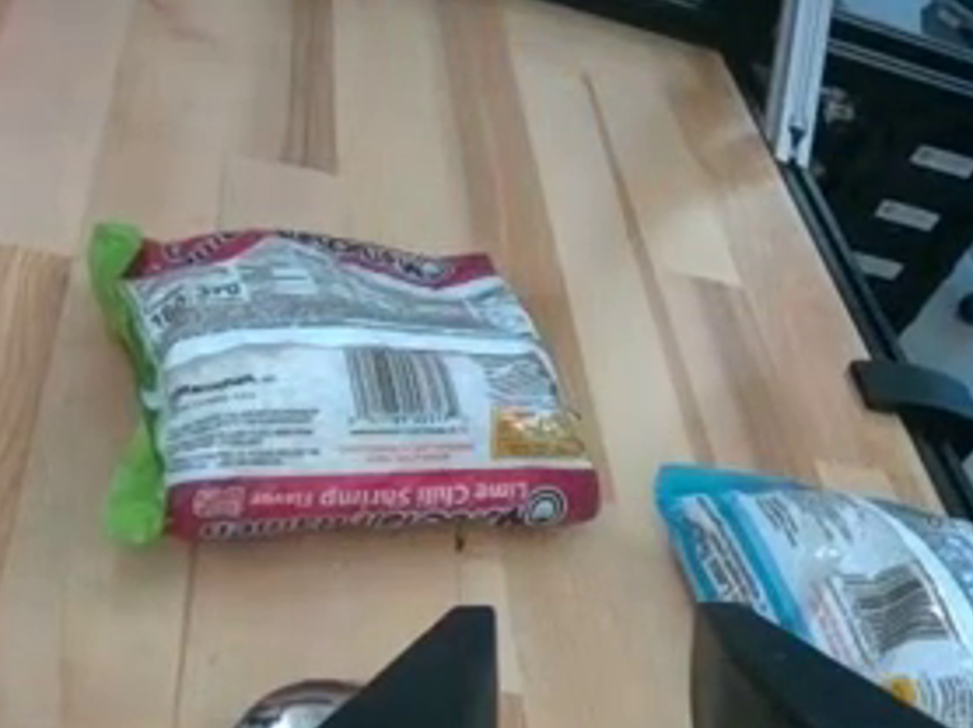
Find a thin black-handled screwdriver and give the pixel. I can't find the thin black-handled screwdriver in this picture.
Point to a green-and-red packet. x=334, y=390
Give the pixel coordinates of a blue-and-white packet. x=918, y=621
